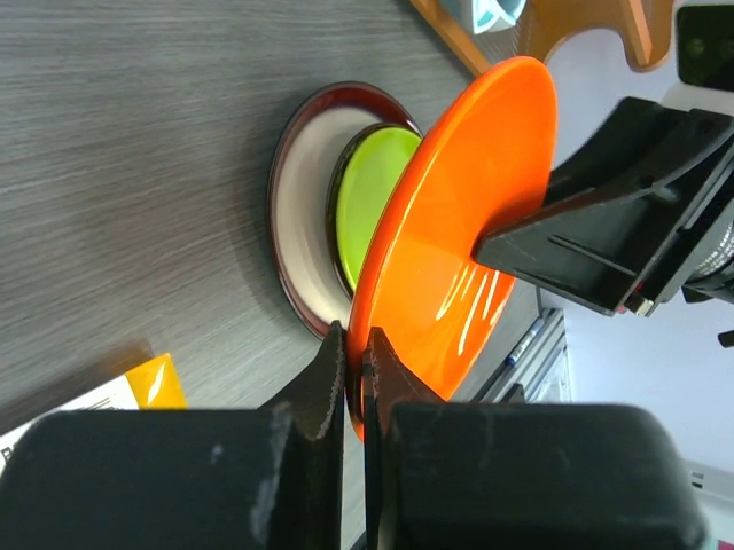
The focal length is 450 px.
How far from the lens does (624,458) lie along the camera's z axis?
32 millimetres

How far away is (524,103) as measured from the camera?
0.570 feet

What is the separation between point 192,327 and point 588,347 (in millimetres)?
700

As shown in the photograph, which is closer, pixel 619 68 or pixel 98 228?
pixel 98 228

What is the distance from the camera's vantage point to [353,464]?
0.095 meters

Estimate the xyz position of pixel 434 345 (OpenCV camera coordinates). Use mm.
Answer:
(31, 32, 213)

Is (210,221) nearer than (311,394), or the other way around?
(311,394)

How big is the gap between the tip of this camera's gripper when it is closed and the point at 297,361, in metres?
0.182

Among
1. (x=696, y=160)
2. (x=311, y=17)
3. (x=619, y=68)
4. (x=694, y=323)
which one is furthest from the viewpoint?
(x=694, y=323)

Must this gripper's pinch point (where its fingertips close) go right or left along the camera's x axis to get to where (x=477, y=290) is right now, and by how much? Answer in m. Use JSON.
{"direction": "right", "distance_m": 0.059}

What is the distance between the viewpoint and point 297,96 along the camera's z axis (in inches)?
12.24

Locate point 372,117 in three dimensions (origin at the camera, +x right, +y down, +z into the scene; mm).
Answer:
(3, -125, 350)

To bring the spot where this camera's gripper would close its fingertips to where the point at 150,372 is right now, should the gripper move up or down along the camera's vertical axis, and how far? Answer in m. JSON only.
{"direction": "down", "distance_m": 0.029}

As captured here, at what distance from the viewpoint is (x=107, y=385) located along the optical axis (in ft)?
0.675

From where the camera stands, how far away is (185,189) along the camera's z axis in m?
0.252

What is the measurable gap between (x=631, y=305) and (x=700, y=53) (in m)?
0.129

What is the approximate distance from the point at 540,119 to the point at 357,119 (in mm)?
182

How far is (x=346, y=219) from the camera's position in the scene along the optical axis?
0.305m

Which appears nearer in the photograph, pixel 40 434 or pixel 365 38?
pixel 40 434

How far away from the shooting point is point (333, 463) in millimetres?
49

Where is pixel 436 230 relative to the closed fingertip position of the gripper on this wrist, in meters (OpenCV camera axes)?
(0.031, -0.037, 0.033)

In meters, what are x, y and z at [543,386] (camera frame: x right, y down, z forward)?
(0.276, 0.172, 0.706)

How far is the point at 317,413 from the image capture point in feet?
0.244

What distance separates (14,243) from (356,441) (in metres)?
0.188

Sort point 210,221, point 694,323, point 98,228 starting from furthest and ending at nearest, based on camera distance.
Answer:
point 694,323 > point 210,221 > point 98,228

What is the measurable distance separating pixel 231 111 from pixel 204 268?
9.7cm

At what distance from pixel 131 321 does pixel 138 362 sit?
0.88 inches
